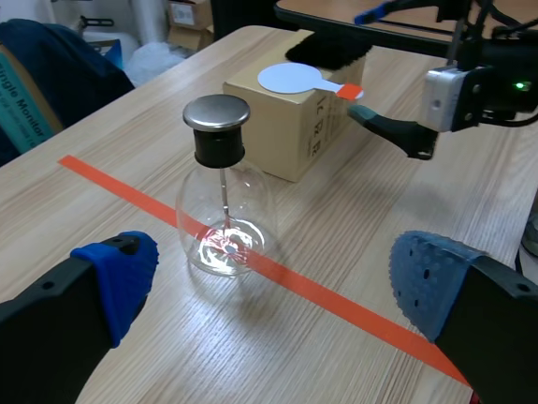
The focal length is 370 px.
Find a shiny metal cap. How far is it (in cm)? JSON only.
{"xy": [216, 112], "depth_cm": 26.2}
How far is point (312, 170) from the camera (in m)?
0.452
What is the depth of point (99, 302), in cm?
9.4
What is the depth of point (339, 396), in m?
0.275
